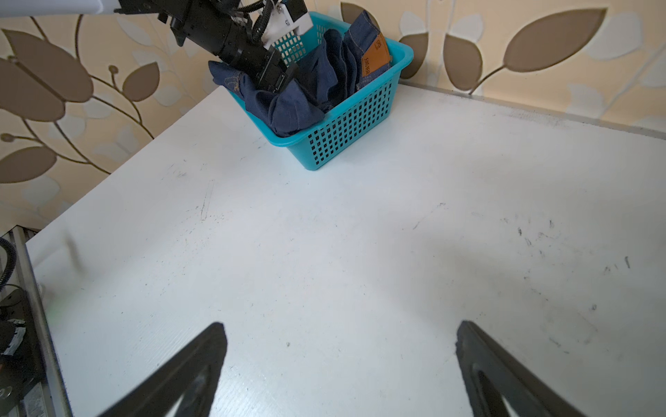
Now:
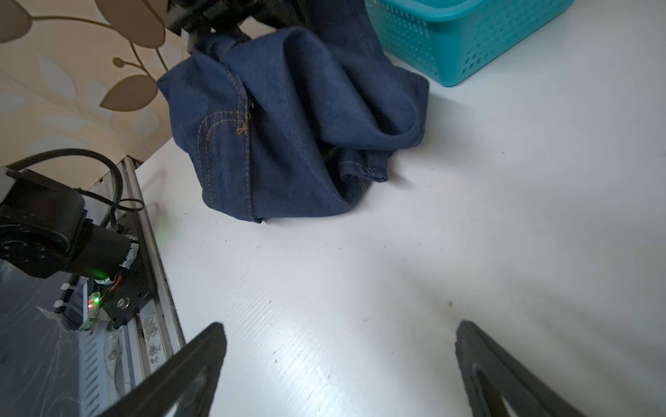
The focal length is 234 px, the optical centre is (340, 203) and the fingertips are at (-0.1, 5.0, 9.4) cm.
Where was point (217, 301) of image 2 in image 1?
[110, 371]
